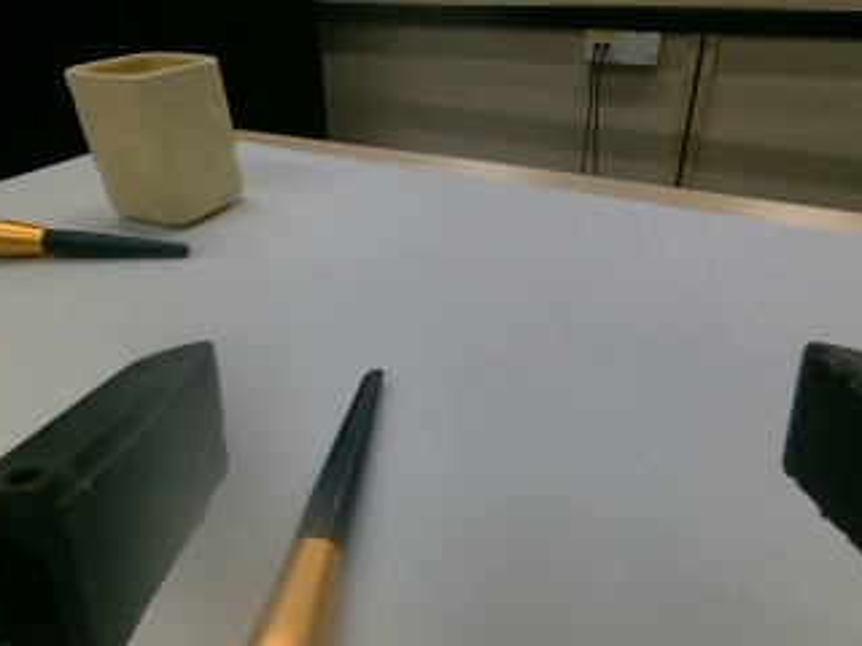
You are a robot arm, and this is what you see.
Q1. pick left or right: which way must the copper ferrule at (292,612) move to be horizontally centred in the image?
a. left
b. right
A1. b

Q2. Is the copper ferrule at (292,612) farther from the camera than the cup at (149,98)? Pick farther if so, closer if not.
a. closer
b. farther
A2. a

Q3. Say whether the copper ferrule at (292,612) appears up or down from the brush handle at (65,243) in the image.
a. down
b. up
A3. a

